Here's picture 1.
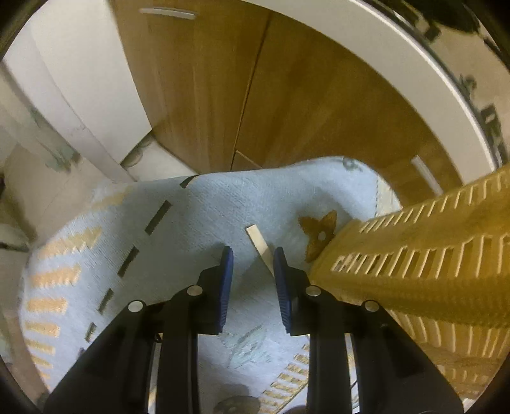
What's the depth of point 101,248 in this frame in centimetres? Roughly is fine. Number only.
11
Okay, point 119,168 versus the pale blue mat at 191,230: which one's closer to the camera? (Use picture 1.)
pale blue mat at 191,230
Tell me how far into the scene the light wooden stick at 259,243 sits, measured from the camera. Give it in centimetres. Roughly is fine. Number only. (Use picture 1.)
13
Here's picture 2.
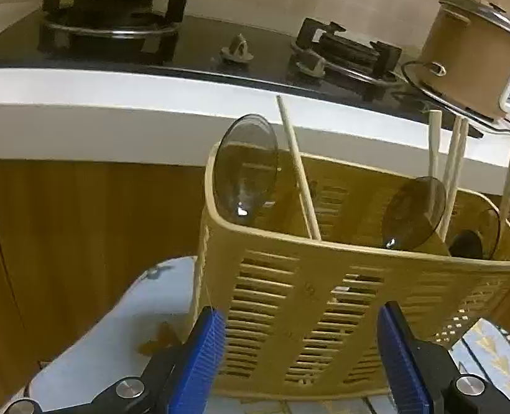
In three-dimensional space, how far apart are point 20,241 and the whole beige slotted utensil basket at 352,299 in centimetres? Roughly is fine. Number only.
34
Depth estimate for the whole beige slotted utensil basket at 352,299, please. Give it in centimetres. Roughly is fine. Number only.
17
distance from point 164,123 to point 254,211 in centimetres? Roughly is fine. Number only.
14
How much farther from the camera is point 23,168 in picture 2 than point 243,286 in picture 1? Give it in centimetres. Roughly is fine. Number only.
17
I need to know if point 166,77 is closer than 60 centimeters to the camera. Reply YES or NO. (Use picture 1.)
YES
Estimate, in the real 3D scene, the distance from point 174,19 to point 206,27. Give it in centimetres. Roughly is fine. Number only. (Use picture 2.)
8
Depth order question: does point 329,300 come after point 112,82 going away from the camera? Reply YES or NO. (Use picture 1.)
NO
